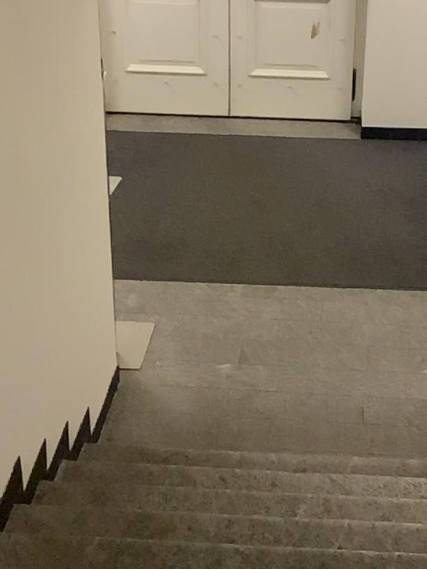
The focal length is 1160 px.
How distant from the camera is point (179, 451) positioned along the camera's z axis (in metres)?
4.53

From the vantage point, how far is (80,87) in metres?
4.34

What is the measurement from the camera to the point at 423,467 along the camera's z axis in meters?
4.34

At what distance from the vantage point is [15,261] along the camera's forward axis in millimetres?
3579

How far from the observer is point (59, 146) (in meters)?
4.10
